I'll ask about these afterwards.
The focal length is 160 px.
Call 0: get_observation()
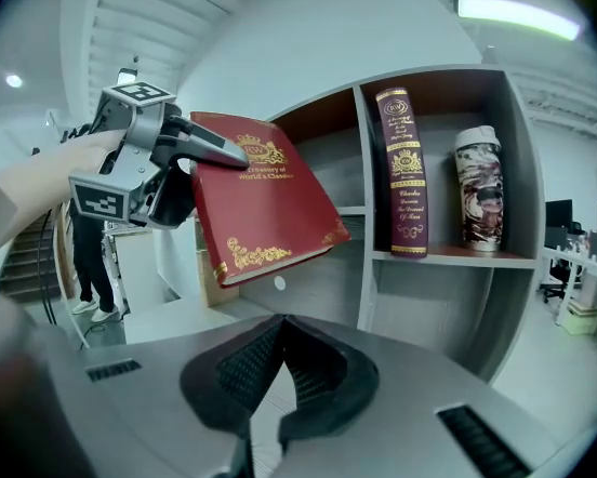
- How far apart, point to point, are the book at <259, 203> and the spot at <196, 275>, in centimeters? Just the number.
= 101.0
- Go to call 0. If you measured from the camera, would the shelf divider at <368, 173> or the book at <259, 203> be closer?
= book
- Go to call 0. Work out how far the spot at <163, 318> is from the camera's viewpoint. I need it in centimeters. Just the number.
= 43.9
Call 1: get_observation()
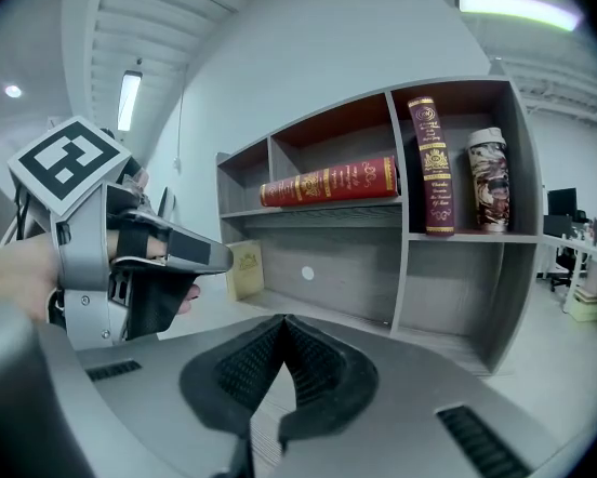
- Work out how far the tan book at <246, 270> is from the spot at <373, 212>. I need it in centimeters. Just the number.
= 50.3
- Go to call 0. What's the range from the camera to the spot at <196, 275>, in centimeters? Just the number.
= 92.8
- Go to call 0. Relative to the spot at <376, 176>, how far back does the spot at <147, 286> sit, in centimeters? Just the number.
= 65.8
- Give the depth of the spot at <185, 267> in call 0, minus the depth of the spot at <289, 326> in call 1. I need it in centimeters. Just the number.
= 93.3
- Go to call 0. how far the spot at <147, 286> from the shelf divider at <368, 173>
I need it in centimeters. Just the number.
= 146.1
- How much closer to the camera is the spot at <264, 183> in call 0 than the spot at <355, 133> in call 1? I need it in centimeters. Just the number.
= 19.8
